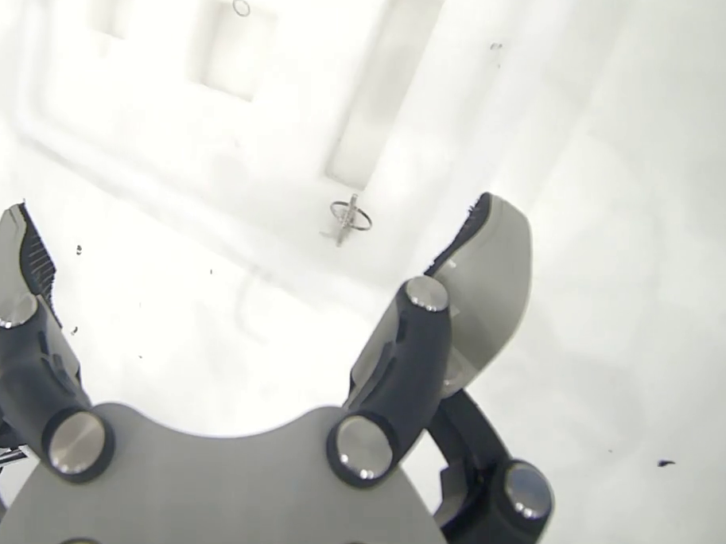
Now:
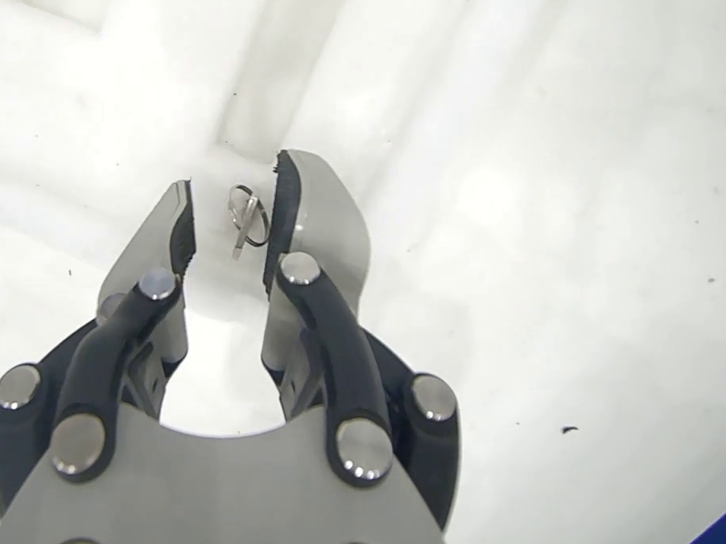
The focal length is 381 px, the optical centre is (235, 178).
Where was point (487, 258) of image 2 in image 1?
[559, 274]
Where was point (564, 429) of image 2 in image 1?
[660, 463]
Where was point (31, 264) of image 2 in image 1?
[185, 262]
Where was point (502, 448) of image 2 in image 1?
[595, 478]
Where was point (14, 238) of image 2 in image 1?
[176, 242]
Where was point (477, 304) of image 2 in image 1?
[554, 318]
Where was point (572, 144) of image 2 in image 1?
[628, 172]
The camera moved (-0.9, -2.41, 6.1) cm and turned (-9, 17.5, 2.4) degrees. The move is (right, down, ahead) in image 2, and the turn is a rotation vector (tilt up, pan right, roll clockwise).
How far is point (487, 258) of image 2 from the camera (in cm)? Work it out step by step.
Match in image 1: (559, 274)
Lens distortion: too large to triangulate
Depth ≈ 15.8 cm
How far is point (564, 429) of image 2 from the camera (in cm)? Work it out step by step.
Match in image 1: (660, 463)
Lens distortion: too large to triangulate
Depth ≈ 17.4 cm
